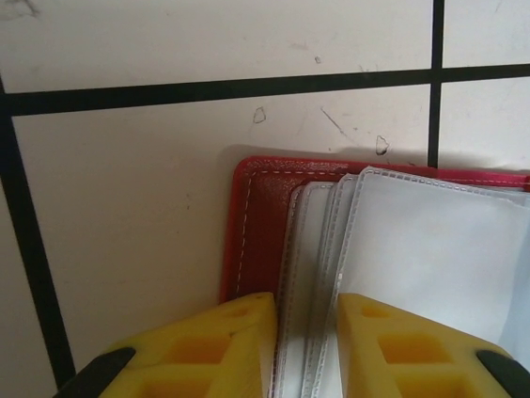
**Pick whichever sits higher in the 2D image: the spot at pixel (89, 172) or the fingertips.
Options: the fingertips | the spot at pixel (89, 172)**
the spot at pixel (89, 172)

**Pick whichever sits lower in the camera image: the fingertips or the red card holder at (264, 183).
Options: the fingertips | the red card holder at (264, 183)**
the fingertips

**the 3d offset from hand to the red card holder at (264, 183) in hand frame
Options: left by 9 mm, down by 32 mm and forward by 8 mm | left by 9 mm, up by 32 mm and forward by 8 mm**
left by 9 mm, up by 32 mm and forward by 8 mm

